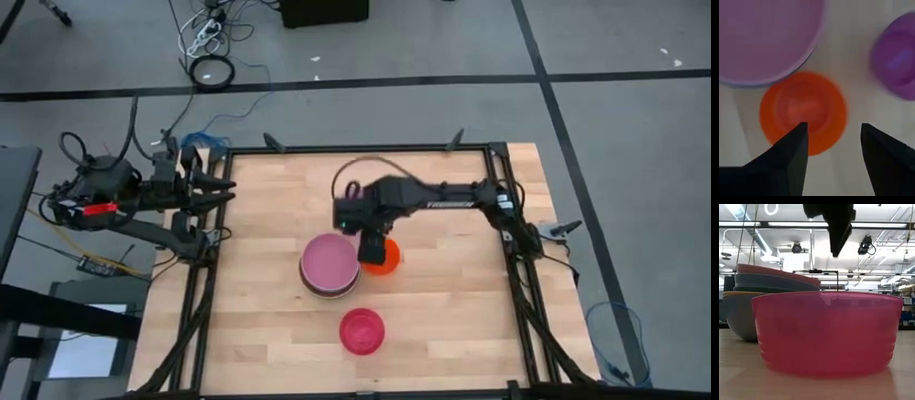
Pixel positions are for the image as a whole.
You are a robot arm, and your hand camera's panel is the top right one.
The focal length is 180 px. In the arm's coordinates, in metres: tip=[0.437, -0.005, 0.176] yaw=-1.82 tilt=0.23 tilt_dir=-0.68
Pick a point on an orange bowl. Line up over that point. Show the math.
Orange bowl: pixel (804, 111)
Spot straight below the gripper: (810, 94)
Gap right in the image ≈ -0.011 m
Gap up in the image ≈ -0.026 m
Image right, in the arm's axes = (cos(yaw), sin(yaw)) = (cos(-1.82), sin(-1.82)) = (-0.247, -0.969)
Image up, in the arm's axes = (-sin(yaw), cos(yaw)) = (0.969, -0.247)
Move = gap right × image right + gap up × image up = -0.011 × (-0.247, -0.969) + (-0.026) × (0.969, -0.247) = (-0.022, 0.017) m
Target = tip + move = (0.437, -0.005) + (-0.022, 0.017) = (0.415, 0.012) m
Length of the move = √((-0.022)² + 0.017²) = 0.028 m
Lined up before moving (within 0.02 m)? 0.028 ≥ 0.02, so no
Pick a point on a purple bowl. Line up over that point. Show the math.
Purple bowl: pixel (912, 54)
Spot straight below the gripper: (810, 94)
Gap right in the image ≈ 0.161 m
Gap up in the image ≈ 0.063 m
Image right, in the arm's axes = (cos(yaw), sin(yaw)) = (cos(-1.82), sin(-1.82)) = (-0.247, -0.969)
Image up, in the arm's axes = (-sin(yaw), cos(yaw)) = (0.969, -0.247)
Move = gap right × image right + gap up × image up = 0.161 × (-0.247, -0.969) + 0.063 × (0.969, -0.247) = (0.021, -0.172) m
Target = tip + move = (0.437, -0.005) + (0.021, -0.172) = (0.458, -0.177) m
Length of the move = √(0.021² + (-0.172)²) = 0.173 m
Lined up before moving (within 0.02 m)? 0.173 ≥ 0.02, so no
